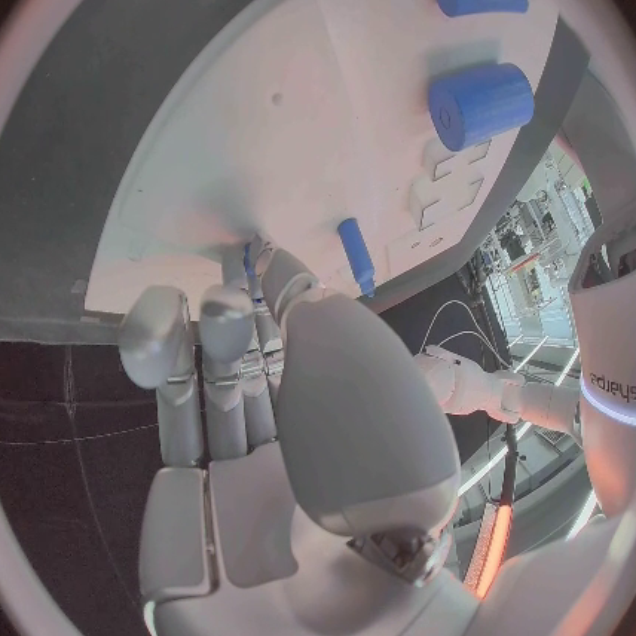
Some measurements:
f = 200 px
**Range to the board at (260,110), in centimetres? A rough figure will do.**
around 7cm

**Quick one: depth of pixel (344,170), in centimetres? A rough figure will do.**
around 11cm

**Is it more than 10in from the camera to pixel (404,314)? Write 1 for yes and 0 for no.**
1

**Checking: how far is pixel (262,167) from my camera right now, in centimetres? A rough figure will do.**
around 9cm

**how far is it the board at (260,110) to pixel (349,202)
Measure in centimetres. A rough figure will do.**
around 9cm

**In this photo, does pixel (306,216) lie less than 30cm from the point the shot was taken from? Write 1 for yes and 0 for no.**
1

